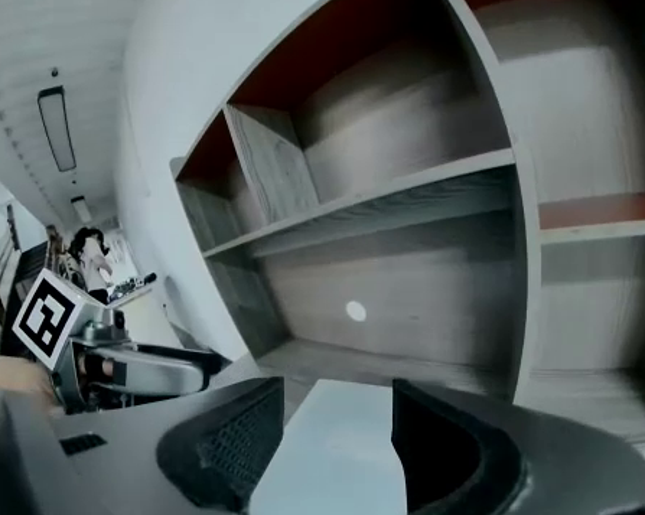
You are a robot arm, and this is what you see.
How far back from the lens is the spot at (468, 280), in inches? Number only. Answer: 11.6
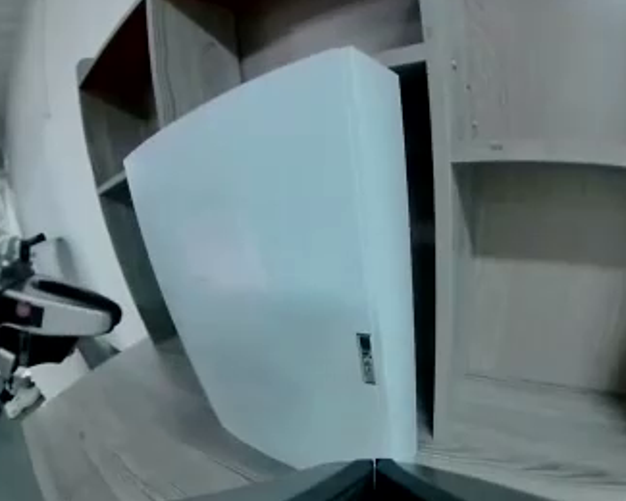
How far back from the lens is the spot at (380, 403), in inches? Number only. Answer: 6.6
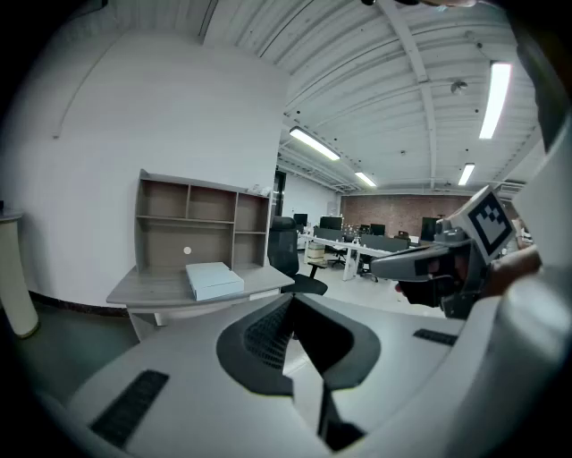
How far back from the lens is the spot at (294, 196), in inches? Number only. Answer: 173.2
